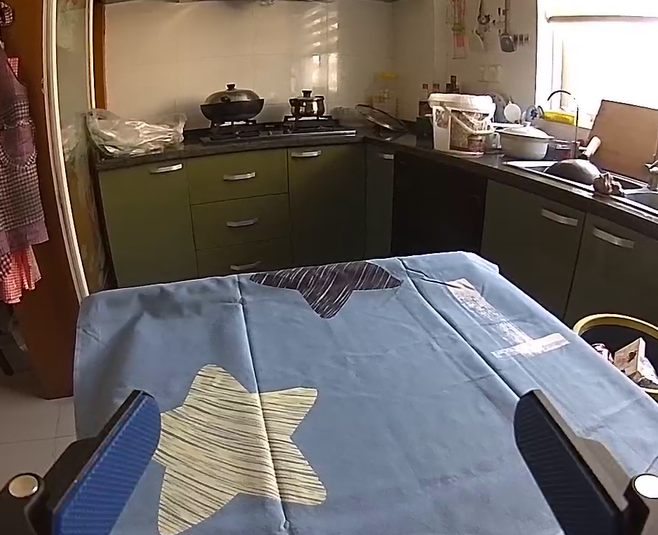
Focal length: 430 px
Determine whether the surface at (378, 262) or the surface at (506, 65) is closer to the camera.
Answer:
The surface at (378, 262).
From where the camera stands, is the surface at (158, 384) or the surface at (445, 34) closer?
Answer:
The surface at (158, 384).
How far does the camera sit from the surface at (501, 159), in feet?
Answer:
4.6 ft.
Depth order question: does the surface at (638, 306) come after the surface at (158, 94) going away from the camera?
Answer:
No.
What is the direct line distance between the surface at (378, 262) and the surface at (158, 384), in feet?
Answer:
1.3 ft.
